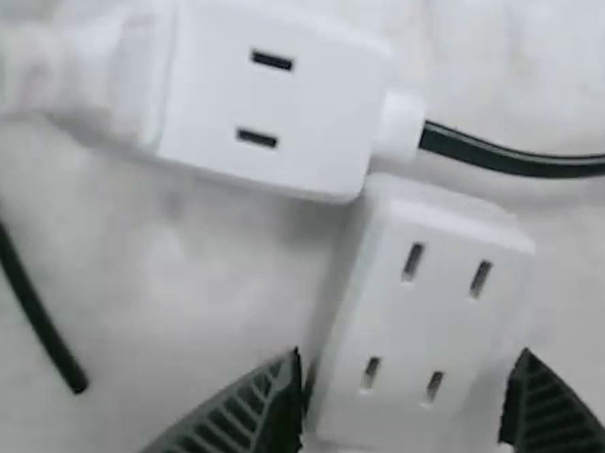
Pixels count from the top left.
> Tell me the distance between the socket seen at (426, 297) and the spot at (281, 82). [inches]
1.5 in.
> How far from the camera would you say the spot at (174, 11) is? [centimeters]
8.6 cm.
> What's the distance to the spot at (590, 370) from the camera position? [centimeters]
12.1 cm.
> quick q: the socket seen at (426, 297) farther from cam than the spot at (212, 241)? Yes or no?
No.
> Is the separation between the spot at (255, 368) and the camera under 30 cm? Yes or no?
Yes.
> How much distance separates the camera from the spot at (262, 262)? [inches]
4.6 in.
